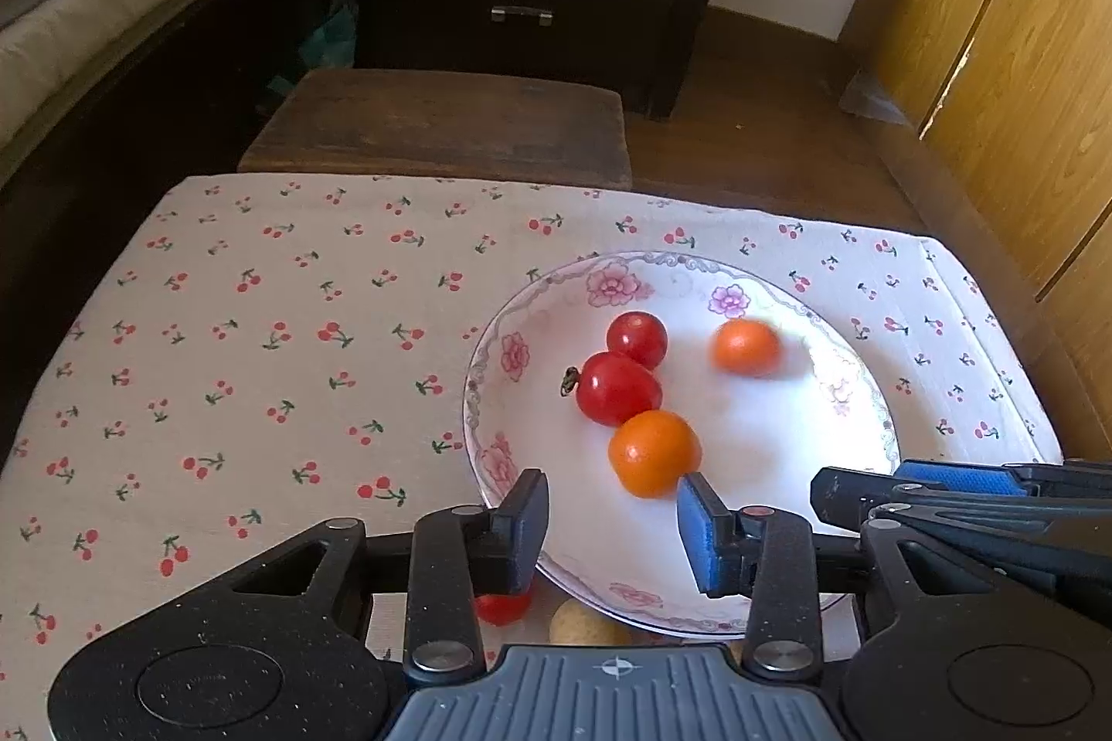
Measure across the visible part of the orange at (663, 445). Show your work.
True size: about 3.3 cm
Edge pixels: (619, 477), (689, 427)
Size in pixels = sqrt((689 - 619)^2 + (477 - 427)^2) = 86 px
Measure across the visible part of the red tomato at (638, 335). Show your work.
True size: about 2.7 cm
Edge pixels: (611, 323), (666, 349)
Size in pixels = sqrt((666 - 611)^2 + (349 - 323)^2) = 61 px
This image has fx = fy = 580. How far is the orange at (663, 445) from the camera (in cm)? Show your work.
Depth = focal length * true size / size in pixels = 580 * 3.3 / 86 = 22.3 cm
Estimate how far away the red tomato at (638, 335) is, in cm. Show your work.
Depth = focal length * true size / size in pixels = 580 * 2.7 / 61 = 25.7 cm
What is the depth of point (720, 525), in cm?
10.8
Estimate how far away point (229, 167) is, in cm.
46.4
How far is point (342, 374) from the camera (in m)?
0.24
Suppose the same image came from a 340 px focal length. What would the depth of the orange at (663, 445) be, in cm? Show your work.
Depth = focal length * true size / size in pixels = 340 * 3.3 / 86 = 13.0 cm
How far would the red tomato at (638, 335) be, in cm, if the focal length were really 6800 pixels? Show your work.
Depth = focal length * true size / size in pixels = 6800 * 2.7 / 61 = 301.0 cm
